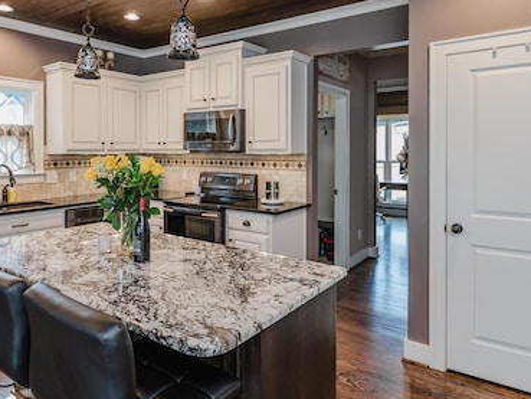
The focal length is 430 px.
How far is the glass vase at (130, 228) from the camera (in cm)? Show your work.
Endpoints: (129, 211), (129, 250)
Physical size ≈ 19.7 cm
Size in pixels = 250 - 211 = 39 px
Depth = focal length · physical size / size in pixels = 430 · 19.7 / 39 = 217.2 cm
